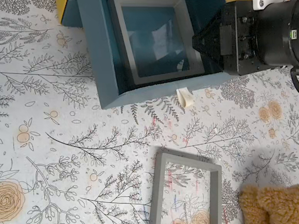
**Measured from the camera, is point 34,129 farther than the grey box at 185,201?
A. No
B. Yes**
A

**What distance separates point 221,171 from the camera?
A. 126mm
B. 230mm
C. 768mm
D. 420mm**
D

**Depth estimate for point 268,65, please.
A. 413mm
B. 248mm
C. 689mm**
B

